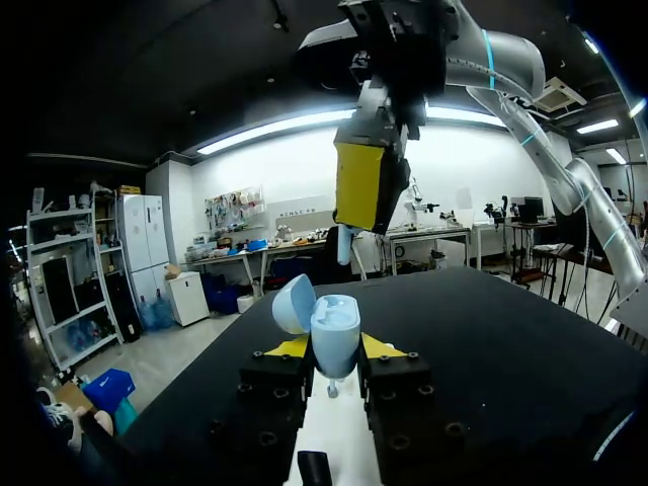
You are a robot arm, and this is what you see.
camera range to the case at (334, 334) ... 9 cm.
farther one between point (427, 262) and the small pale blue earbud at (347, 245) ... Point (427, 262).
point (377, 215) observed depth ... 9 cm.
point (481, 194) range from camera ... 276 cm.
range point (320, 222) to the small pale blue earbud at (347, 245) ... 299 cm.
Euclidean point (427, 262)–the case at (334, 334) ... 321 cm.
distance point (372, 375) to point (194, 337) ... 252 cm.
